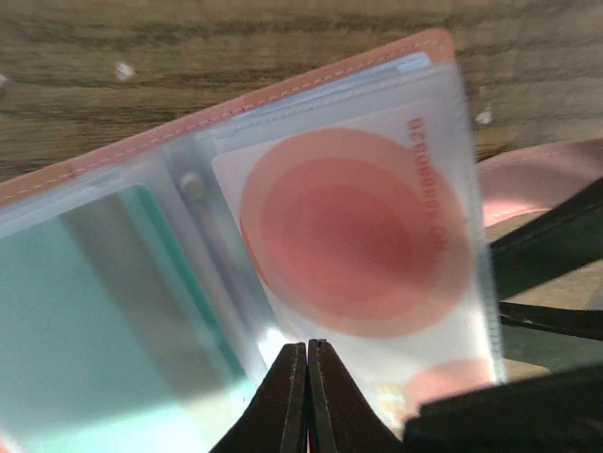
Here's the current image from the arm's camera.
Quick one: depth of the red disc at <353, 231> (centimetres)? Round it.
around 10 cm
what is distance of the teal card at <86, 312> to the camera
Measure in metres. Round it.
around 0.09 m
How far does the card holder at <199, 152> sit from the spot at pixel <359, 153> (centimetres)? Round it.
around 4 cm
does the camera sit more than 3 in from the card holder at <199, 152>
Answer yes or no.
yes
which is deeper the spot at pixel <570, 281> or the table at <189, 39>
the spot at pixel <570, 281>
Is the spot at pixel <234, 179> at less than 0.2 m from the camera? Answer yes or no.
yes
